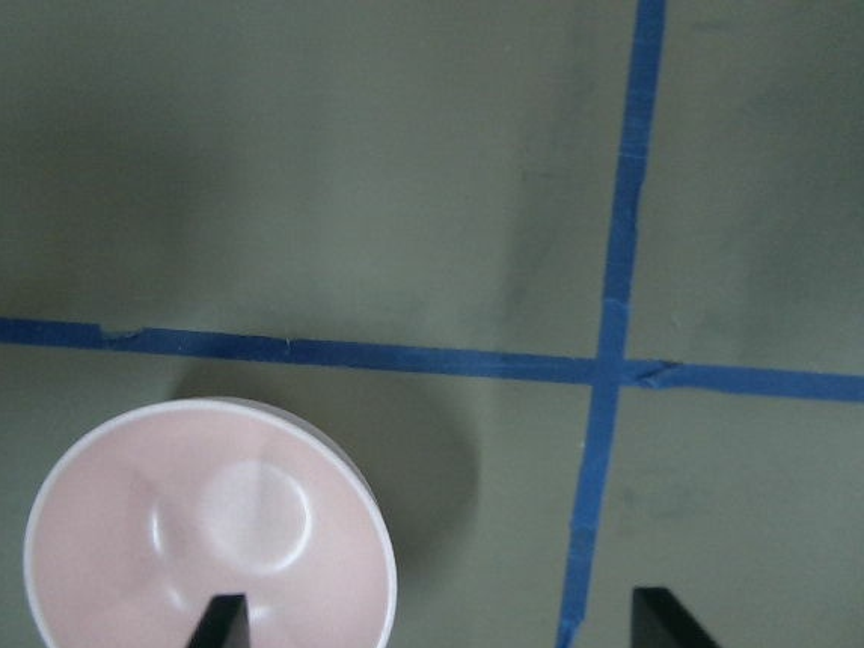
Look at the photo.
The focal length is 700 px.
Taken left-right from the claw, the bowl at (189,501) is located 88 millimetres to the left.
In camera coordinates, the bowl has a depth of 270 millimetres.
